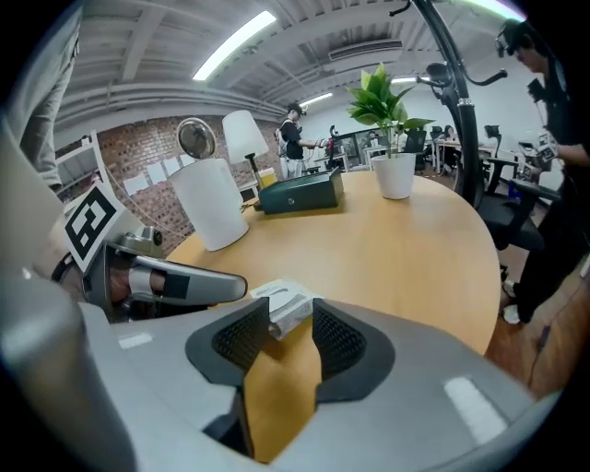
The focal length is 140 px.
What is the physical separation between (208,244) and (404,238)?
0.423m

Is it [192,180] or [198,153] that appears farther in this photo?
[198,153]

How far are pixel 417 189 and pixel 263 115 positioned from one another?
445.0 centimetres

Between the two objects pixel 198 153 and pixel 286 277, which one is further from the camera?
pixel 198 153

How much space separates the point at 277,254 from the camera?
24.6 centimetres

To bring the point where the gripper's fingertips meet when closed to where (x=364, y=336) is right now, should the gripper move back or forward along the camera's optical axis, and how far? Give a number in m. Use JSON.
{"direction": "back", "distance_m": 0.053}

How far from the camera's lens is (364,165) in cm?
426.4

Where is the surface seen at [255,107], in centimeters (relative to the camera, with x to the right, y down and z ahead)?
(-90.4, -304.2, 268.2)

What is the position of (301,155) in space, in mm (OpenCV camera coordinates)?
(137, -1156, 1953)

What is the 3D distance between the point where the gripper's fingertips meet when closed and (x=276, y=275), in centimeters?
9.7

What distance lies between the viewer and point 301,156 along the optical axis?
195.9 cm

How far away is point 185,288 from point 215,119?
3406 millimetres

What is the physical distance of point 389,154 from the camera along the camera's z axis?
271mm

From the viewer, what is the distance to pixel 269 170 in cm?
67.3

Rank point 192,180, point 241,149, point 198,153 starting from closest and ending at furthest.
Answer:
point 192,180
point 198,153
point 241,149

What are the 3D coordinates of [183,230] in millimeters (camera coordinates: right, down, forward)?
(-1642, -26, 1796)

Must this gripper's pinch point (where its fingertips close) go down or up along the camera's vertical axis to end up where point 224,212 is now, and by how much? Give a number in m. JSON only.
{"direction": "up", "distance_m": 0.100}

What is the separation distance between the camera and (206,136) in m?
0.296

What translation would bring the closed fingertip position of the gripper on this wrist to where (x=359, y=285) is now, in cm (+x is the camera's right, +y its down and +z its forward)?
(8.3, 0.8, 3.8)

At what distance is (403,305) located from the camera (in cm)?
10.6

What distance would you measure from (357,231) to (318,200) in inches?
6.44

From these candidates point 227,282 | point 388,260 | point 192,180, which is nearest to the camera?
point 227,282

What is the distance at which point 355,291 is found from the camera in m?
0.140

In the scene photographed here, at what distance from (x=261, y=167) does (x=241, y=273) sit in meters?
3.536

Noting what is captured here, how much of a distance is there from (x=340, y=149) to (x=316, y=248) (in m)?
4.200

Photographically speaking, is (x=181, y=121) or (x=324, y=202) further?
(x=181, y=121)

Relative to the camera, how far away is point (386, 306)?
0.113m
